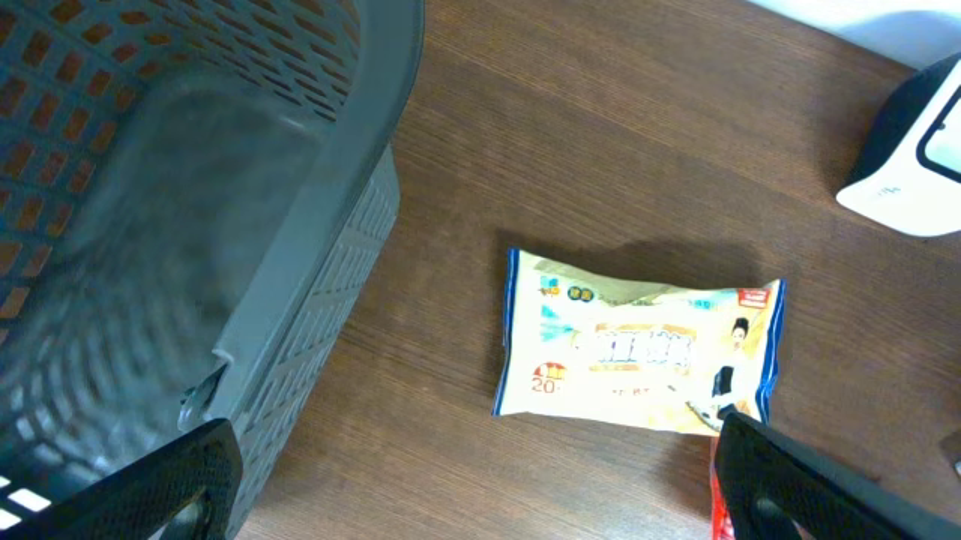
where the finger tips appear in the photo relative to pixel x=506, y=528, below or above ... above
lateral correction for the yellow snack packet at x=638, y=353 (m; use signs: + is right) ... +0.124
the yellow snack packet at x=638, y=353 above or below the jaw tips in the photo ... above
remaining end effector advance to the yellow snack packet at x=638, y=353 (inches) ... 9.7
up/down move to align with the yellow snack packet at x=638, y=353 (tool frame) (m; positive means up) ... -0.155
